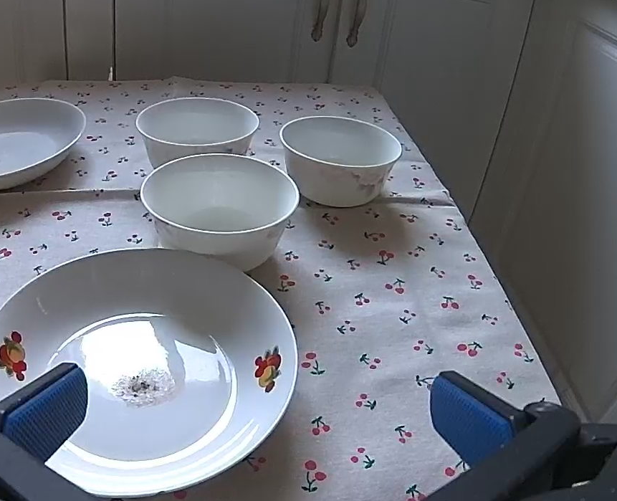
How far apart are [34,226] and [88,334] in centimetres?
14.3

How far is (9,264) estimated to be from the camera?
363 millimetres

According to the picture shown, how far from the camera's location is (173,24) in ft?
2.694

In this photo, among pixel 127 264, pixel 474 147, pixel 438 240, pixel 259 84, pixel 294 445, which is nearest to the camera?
pixel 294 445

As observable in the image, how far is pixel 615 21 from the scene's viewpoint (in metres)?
0.675

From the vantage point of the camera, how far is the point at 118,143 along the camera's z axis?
0.533m

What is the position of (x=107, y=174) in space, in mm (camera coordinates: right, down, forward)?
(-191, -73, 482)

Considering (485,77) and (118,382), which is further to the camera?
(485,77)

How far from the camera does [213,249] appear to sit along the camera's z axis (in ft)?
1.141

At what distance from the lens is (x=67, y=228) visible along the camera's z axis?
16.08 inches

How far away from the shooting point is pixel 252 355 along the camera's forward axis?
31.4cm

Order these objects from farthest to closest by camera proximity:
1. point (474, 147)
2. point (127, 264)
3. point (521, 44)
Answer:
point (474, 147)
point (521, 44)
point (127, 264)

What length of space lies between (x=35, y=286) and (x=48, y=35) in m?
0.673

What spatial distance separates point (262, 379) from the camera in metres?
0.298

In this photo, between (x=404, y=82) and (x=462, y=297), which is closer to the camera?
(x=462, y=297)

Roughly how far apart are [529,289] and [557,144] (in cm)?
27.9

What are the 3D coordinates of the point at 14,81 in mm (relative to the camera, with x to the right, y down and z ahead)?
(-519, -304, 818)

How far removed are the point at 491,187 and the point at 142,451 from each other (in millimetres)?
990

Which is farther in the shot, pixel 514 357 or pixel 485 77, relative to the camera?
pixel 485 77

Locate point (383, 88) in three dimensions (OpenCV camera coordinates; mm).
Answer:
(142, -297, 952)

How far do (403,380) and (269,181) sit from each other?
0.184m

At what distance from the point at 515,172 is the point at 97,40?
0.815 meters

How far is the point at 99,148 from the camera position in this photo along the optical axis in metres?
0.521
